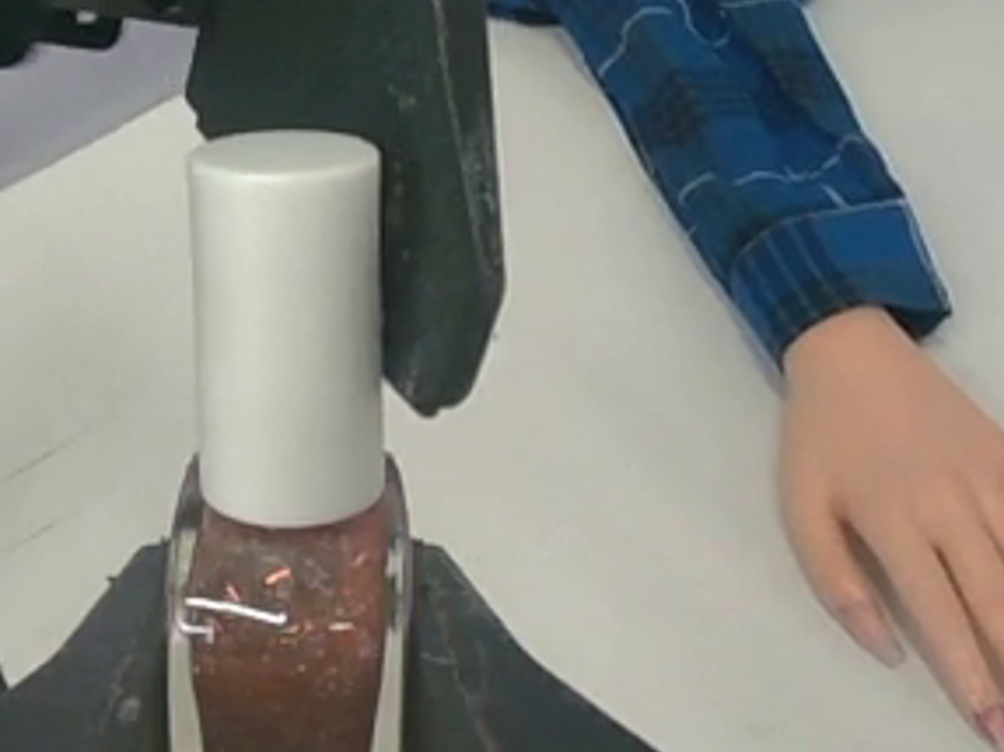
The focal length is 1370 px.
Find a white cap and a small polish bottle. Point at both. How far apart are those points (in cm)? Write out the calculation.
White cap: pixel (285, 204), depth ≈ 10.6 cm
Small polish bottle: pixel (292, 547), depth ≈ 11.5 cm
Gap across the image ≈ 2.7 cm
Depth gap = 11.5 − 10.6 = 0.9 cm
Distance = √(gap across the image² + depth gap²) = √(2.7² + 0.9²) = 2.8 cm
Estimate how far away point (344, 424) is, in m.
0.114
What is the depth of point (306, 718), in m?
0.114
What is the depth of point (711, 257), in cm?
61.3
